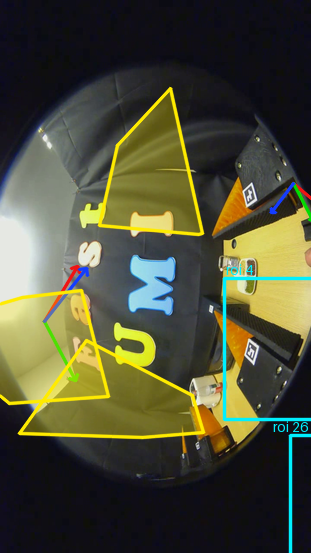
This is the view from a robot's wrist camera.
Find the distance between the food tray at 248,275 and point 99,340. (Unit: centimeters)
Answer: 109.7 centimetres
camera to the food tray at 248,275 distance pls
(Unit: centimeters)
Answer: 46.8 centimetres
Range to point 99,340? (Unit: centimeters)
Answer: 84.1 centimetres
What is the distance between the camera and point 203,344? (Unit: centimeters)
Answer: 56.1 centimetres
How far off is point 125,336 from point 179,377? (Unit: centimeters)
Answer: 51.5 centimetres
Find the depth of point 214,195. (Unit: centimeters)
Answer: 68.7 centimetres
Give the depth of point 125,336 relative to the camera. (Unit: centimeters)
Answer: 79.8 centimetres
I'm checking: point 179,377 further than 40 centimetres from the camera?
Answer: Yes
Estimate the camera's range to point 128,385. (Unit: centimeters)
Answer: 79.6 centimetres
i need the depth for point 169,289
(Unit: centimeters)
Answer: 75.0 centimetres
